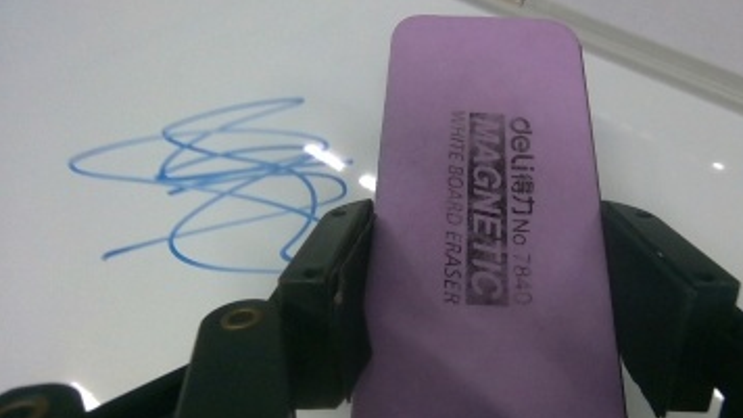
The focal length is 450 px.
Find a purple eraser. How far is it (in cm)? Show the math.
Location: (491, 381)
Edge pixels: (374, 240), (602, 240)
Size in the image = 602 - 374 = 228 px
Physical size: about 4.4 cm
Distance = focal length * physical size / size in the image = 450 * 4.4 / 228 = 8.7 cm
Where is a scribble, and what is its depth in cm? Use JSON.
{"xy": [224, 153], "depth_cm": 16.4}
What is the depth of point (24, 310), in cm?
13.9
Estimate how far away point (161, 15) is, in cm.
19.7
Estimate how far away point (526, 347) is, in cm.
8.1
